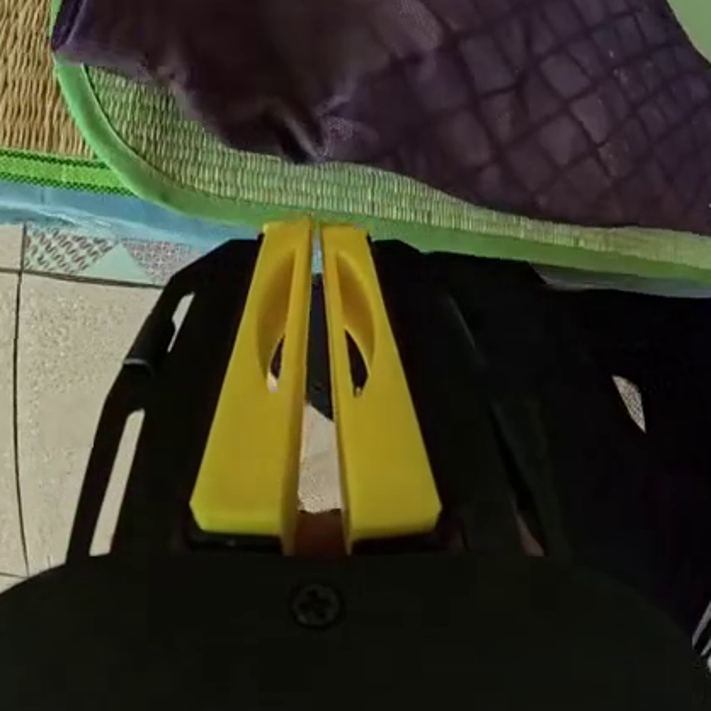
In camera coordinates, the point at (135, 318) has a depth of 773 mm.
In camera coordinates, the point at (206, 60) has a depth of 192 mm.
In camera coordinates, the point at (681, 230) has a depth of 394 mm.
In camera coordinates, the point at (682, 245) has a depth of 407 mm.
